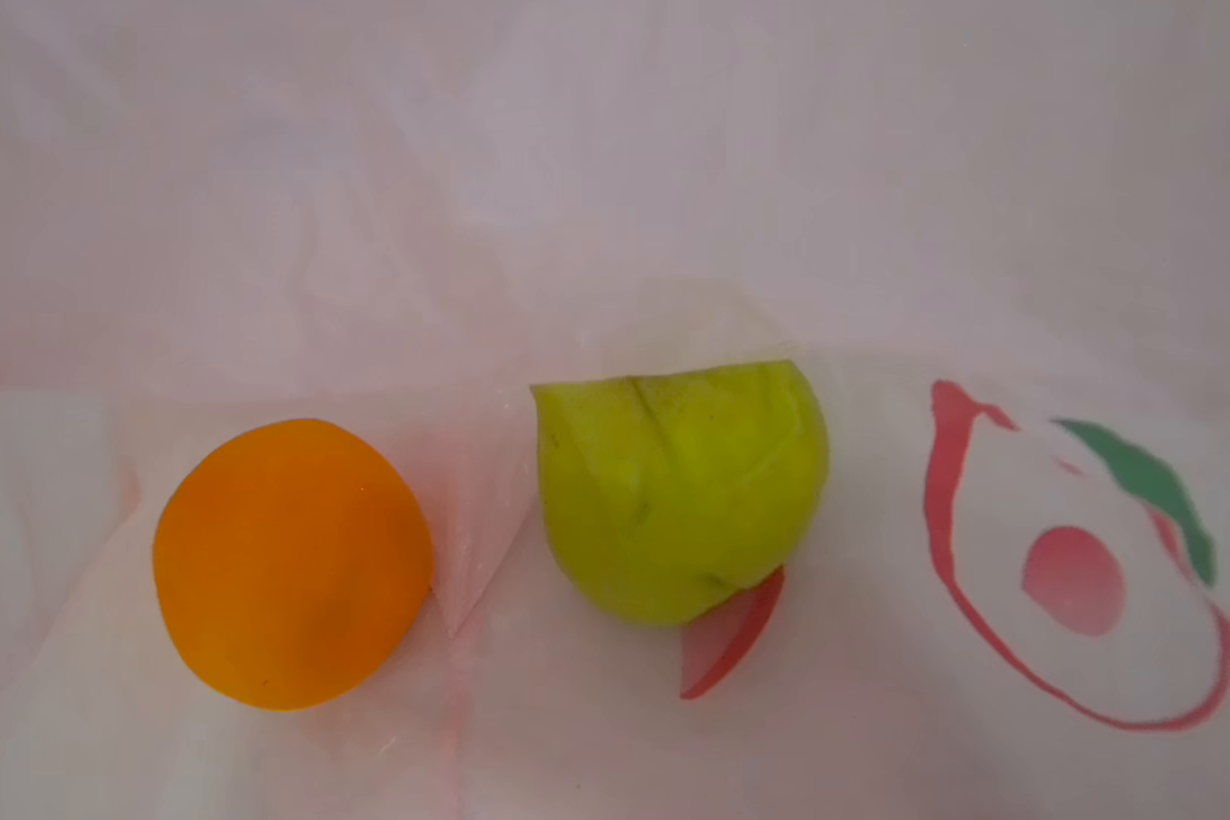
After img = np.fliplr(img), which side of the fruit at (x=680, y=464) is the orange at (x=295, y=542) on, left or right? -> right
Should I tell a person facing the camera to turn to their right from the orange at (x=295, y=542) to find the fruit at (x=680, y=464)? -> no
